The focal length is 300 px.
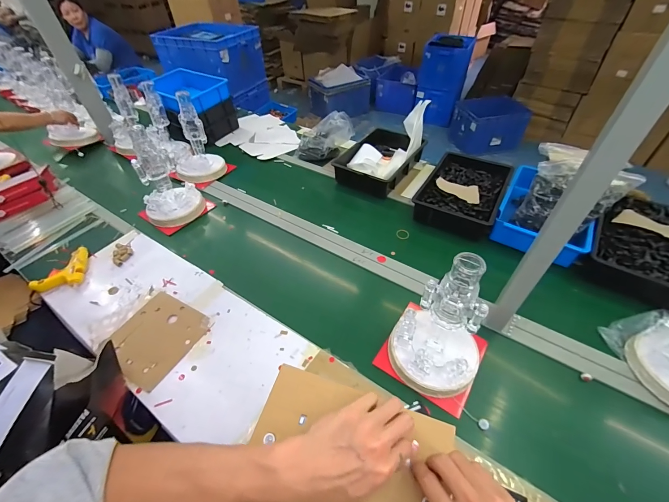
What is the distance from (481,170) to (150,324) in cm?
132.7

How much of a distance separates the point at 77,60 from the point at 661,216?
7.998ft

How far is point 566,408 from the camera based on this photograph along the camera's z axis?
123.2 centimetres

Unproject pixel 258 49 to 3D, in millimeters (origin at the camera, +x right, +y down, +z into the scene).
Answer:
(-589, -1566, 2341)

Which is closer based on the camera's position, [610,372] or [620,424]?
[610,372]

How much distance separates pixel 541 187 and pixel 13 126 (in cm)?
224.2

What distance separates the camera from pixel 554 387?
131.8 centimetres

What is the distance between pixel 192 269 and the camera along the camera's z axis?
992mm

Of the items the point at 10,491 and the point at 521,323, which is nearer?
the point at 10,491

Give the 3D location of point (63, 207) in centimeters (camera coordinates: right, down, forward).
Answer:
(-112.8, -18.0, 125.7)

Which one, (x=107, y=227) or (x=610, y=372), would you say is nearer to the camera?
(x=610, y=372)

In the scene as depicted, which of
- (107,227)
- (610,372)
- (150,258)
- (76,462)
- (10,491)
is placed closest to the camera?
(10,491)

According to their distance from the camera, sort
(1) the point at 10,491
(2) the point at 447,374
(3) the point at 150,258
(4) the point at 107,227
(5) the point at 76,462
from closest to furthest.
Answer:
1. (1) the point at 10,491
2. (5) the point at 76,462
3. (2) the point at 447,374
4. (3) the point at 150,258
5. (4) the point at 107,227

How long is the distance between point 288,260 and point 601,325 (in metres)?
1.042

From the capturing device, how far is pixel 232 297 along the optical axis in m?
0.905

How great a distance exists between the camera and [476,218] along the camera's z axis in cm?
106.2

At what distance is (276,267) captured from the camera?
1.298m

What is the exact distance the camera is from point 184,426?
683 mm

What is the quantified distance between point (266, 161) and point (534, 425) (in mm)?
1762

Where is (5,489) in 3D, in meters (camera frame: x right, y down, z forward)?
(-0.254, 0.184, 0.232)

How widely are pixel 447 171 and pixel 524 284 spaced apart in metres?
0.694

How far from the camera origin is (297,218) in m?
1.119

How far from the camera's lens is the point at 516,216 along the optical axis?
3.336 feet
